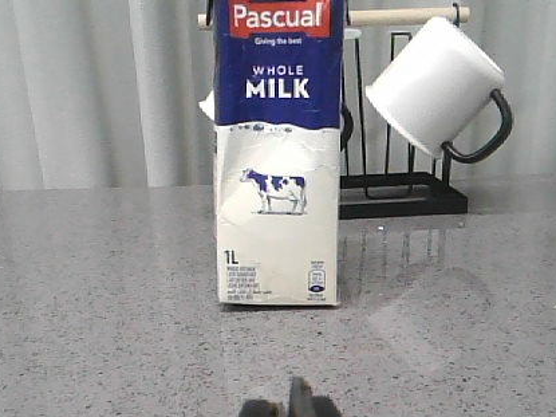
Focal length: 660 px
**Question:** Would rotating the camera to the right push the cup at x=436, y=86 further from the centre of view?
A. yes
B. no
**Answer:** B

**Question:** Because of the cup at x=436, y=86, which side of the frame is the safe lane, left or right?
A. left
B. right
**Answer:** A

